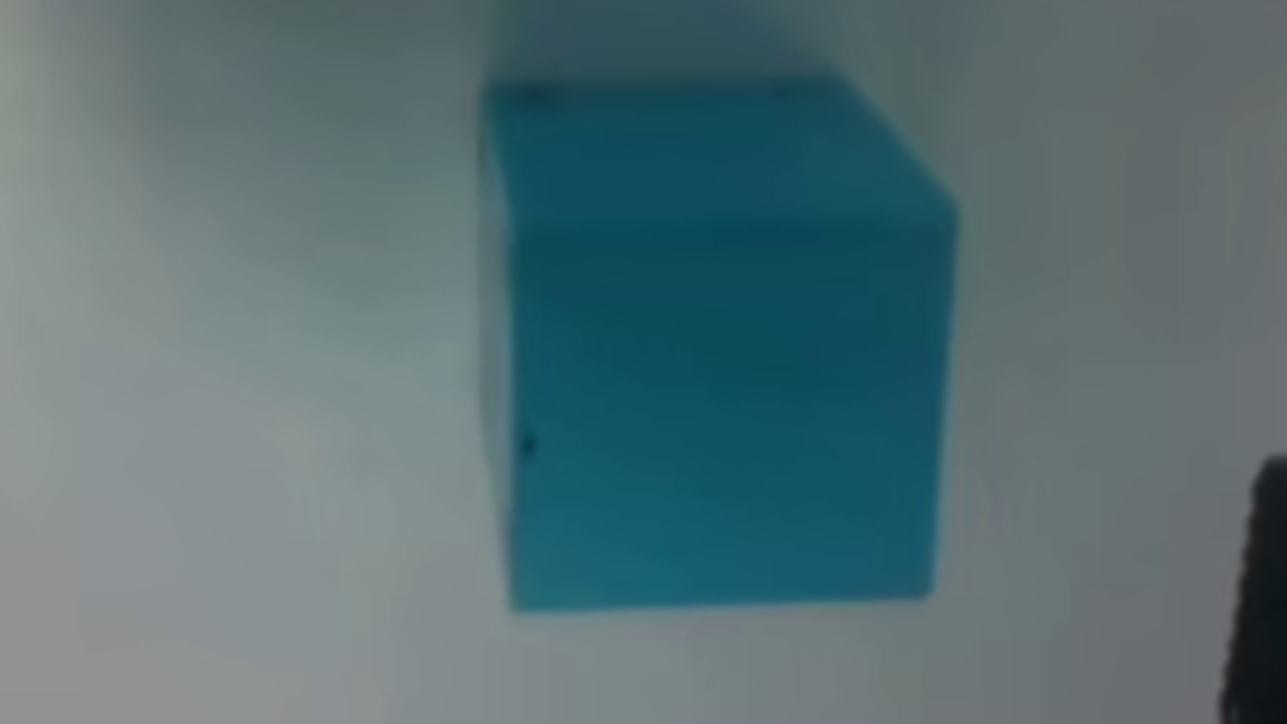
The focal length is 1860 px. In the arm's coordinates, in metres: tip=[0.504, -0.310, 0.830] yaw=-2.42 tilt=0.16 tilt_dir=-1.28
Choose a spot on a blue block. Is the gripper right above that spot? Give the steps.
Blue block: at (719, 258)
Going straight down, the gripper lands at: (496, 375)
Offset right in the picture: about 0.019 m
Offset up in the picture: about 0.010 m
Picture right, in the arm's axes = (cos(yaw), sin(yaw)) = (cos(-2.42), sin(-2.42)) = (-0.751, -0.661)
Picture up, in the arm's axes = (-sin(yaw), cos(yaw)) = (0.661, -0.751)
Move = offset right * picture right + offset up * picture up = 0.019 * (-0.751, -0.661) + 0.010 * (0.661, -0.751) = (-0.008, -0.020) m
Target = tip + move = (0.504, -0.310) + (-0.008, -0.020) = (0.496, -0.330) m
Distance to move = sqrt((-0.008)^2 + (-0.020)^2) = 0.022 m
Lined up (within 0.02 m)? 0.022 >= 0.02, so no
